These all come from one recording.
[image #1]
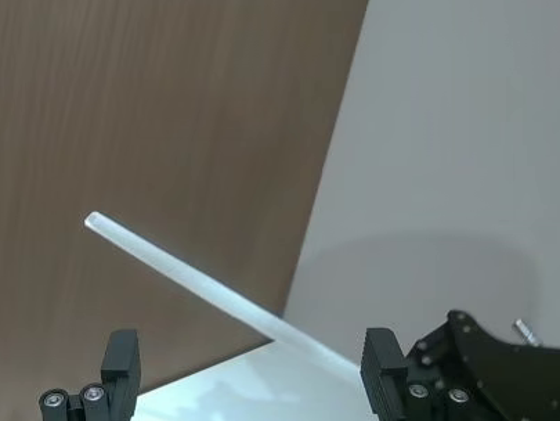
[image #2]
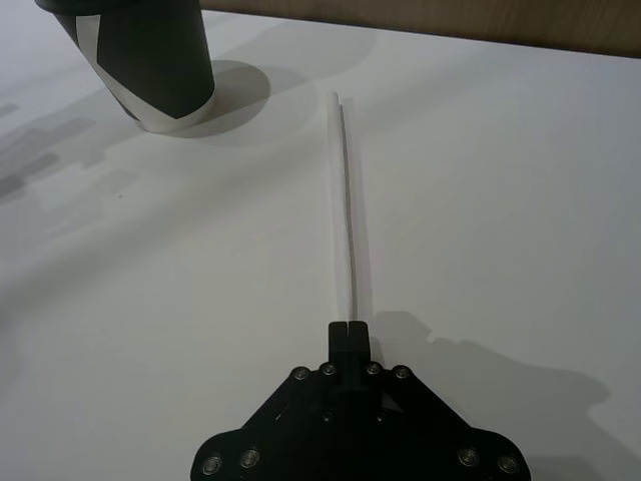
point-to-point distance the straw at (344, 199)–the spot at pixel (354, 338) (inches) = 3.8
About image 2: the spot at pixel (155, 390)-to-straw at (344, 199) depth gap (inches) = 2.2
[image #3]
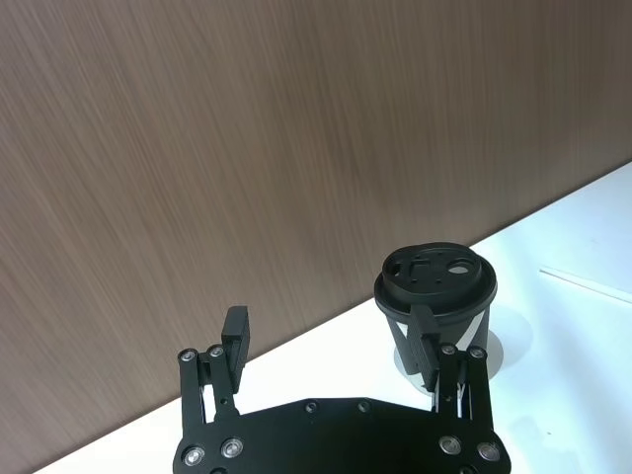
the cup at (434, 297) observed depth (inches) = 10.4
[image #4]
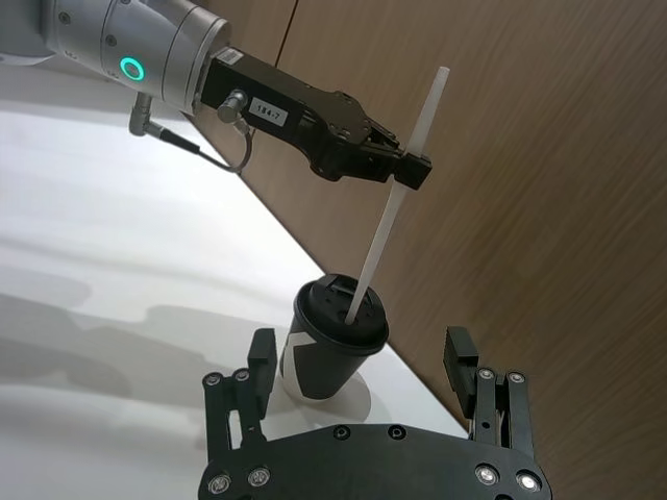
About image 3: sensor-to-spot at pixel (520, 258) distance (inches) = 17.9
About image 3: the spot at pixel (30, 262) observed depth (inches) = 12.1
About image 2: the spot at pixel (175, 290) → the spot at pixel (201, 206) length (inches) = 2.2
